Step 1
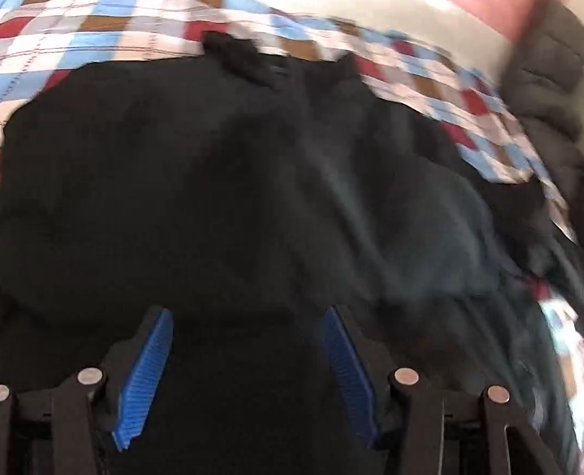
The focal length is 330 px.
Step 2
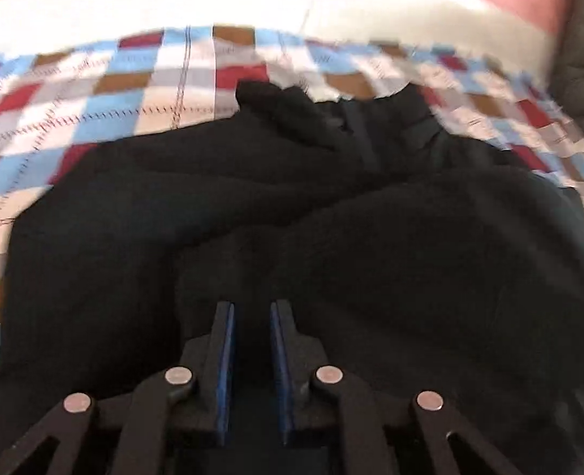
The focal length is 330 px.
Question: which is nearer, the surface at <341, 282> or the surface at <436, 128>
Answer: It looks like the surface at <341, 282> is nearer.

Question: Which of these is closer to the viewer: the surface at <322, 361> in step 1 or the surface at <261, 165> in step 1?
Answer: The surface at <322, 361> in step 1 sits closer.

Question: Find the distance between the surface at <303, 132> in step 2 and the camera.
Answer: Roughly 250 millimeters.

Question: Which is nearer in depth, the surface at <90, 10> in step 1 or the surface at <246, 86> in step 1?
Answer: The surface at <246, 86> in step 1 is closer to the camera.

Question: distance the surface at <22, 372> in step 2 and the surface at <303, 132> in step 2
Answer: About 252 millimeters.

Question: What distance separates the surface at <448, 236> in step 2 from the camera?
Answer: Roughly 160 millimeters from the viewpoint.

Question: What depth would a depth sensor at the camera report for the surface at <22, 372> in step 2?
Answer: 118 millimeters from the camera.

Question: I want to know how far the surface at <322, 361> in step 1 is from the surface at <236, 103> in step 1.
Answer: Roughly 225 millimeters.

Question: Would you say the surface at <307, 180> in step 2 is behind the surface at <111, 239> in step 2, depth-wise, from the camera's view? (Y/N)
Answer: Y.

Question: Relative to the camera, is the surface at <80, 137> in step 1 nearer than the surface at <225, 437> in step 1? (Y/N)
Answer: N.

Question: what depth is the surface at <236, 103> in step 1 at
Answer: Approximately 277 millimeters.

